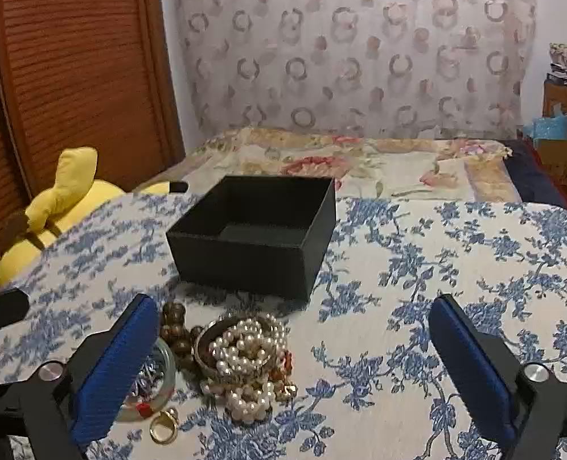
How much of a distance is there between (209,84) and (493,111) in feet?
6.169

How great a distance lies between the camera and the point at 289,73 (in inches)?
80.84

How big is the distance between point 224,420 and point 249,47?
7.332 feet

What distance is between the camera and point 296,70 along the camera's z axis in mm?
2030

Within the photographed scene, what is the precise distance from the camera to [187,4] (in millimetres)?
1946

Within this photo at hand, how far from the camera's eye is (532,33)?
57.50 inches

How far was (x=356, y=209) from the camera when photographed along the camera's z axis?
41.1 centimetres

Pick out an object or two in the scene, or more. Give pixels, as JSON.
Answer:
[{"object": "pearl necklace", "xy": [247, 351]}]

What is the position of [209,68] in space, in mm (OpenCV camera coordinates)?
(-511, -1084, 2159)

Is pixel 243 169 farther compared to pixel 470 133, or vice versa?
pixel 470 133

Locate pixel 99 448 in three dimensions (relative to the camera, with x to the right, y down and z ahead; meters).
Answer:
(-0.124, 0.151, 0.180)

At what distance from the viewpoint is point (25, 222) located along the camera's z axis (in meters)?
0.573

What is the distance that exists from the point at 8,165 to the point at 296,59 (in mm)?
1757

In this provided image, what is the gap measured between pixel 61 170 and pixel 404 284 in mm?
713

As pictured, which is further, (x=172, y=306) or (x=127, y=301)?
(x=127, y=301)

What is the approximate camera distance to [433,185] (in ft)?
3.461

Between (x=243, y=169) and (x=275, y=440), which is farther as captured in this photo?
(x=243, y=169)

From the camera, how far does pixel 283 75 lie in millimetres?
2067
